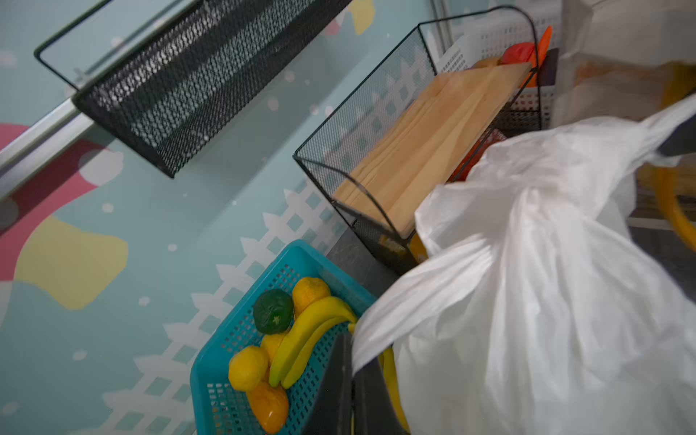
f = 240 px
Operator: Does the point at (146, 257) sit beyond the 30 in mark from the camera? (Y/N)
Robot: N
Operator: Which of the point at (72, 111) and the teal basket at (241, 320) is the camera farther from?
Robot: the teal basket at (241, 320)
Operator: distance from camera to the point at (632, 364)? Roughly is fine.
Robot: around 3 in
